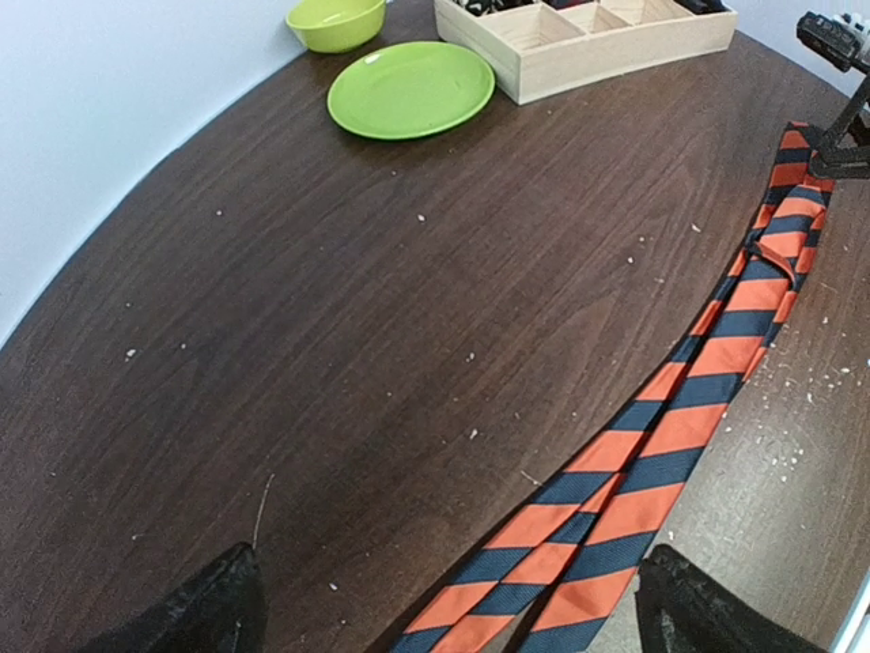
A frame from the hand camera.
What is the two-direction offset between the gripper axis and the wooden box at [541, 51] in mm? right: 74; up: 172
Which direction and how far sideways to align the fingertips with the green plate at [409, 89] in mm? left: 39
Left of the end effector or right of it, where's the fabric at [572, 544]? right
Looking at the wrist camera feed, what's the up/down separation between the green plate and the gripper's pointing line in mm? up: 142
